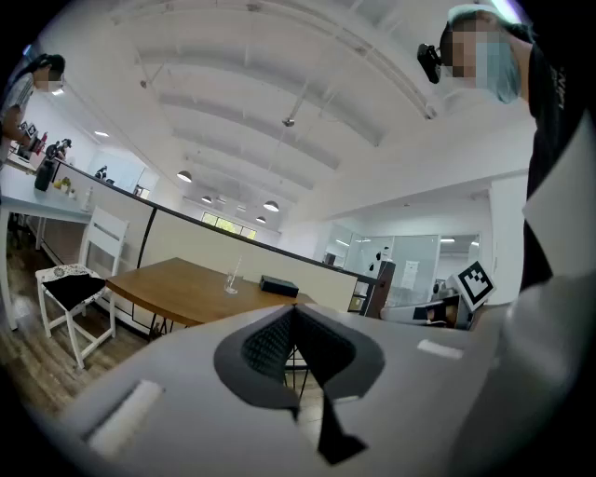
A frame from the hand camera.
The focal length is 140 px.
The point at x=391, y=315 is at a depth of 17 centimetres.
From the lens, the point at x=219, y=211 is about 532 centimetres away.
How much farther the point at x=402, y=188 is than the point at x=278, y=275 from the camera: 74 centimetres.
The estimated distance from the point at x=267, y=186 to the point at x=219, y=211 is 224 centimetres.
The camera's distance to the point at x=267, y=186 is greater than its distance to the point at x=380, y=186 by 334 centimetres.
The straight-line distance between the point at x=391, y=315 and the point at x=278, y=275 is 93 centimetres.
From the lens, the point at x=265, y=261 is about 101 centimetres away.
